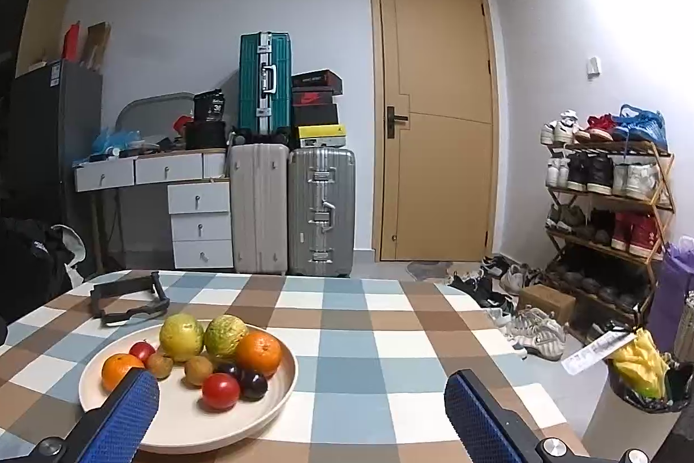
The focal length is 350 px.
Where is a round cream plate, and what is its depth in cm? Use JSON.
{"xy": [183, 425], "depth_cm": 24.6}
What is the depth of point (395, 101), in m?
2.065
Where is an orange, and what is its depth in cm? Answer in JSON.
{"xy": [258, 351], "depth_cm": 30.0}
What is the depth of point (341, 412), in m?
0.272
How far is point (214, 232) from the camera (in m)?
1.830
